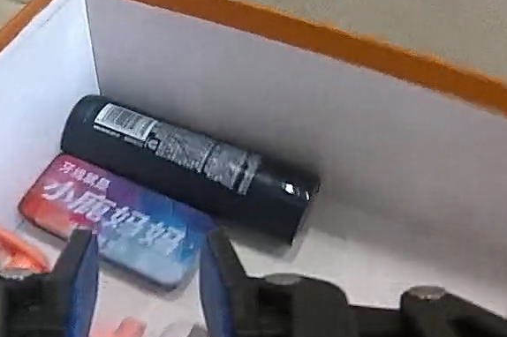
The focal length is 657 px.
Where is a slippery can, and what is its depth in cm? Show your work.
Location: (190, 172)
Opposite edges: (63, 125), (307, 211)
Size in the image = √((307 - 63)² + (211 - 125)²) = 259 px
True size ≈ 13.2 cm
Distance from the camera = focal length × true size / size in the image = 657 × 13.2 / 259 = 33.5 cm
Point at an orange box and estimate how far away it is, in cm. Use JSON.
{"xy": [384, 48], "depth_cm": 24.9}
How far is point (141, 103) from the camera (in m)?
0.35
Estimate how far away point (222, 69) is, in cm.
30.4
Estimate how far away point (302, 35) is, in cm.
26.7
